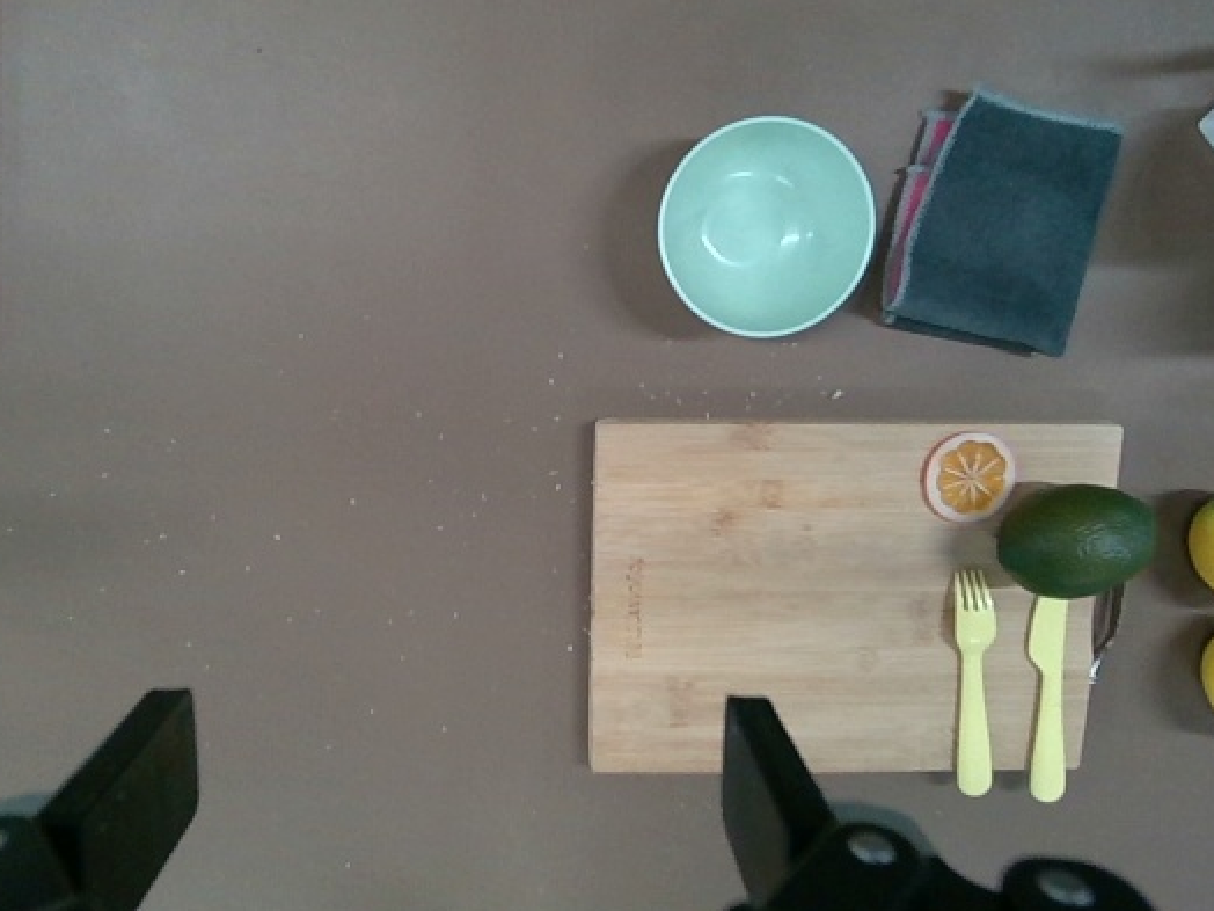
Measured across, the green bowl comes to 116 mm.
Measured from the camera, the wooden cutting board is 564 mm away.
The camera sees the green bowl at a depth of 524 mm.
